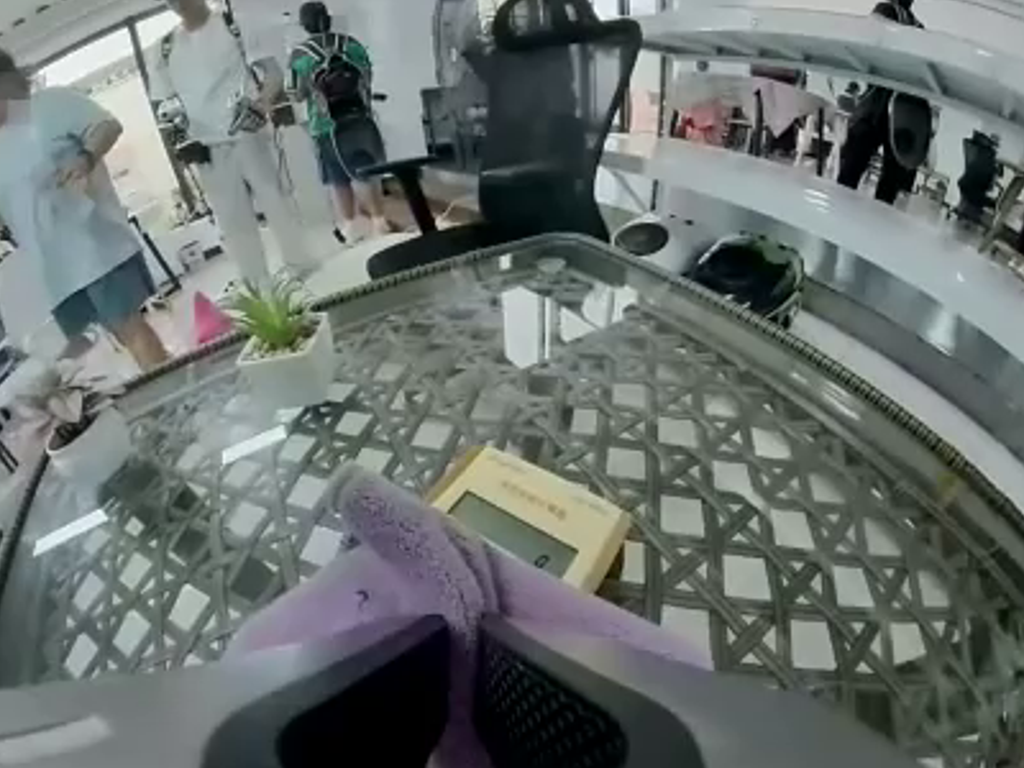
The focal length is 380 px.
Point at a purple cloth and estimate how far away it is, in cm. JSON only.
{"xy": [416, 584], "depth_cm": 11.8}
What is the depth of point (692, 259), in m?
1.056
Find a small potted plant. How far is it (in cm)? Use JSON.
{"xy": [272, 323], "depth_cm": 22.3}
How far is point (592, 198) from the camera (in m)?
0.844
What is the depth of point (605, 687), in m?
0.067
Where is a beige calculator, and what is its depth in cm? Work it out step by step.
Position in the image: (531, 518)
Edge pixels: (452, 469), (619, 559)
Apparent size = sqrt((619 - 452)**2 + (559 - 469)**2) = 190 px
Actual size ~ 8.3 cm
Distance = focal length * actual size / apparent size = 380 * 8.3 / 190 = 16.6 cm
